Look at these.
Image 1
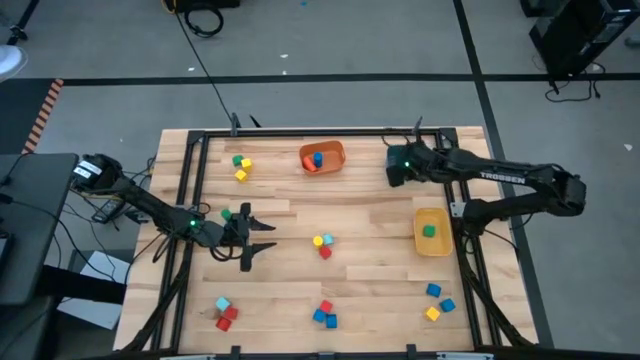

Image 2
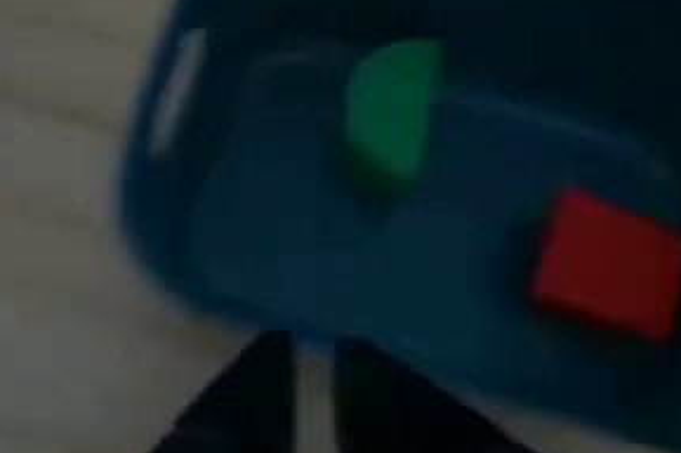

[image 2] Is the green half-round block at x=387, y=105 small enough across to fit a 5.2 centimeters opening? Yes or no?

yes

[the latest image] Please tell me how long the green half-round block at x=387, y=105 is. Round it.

about 4 centimeters

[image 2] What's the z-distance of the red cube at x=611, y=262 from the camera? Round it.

about 20 centimeters

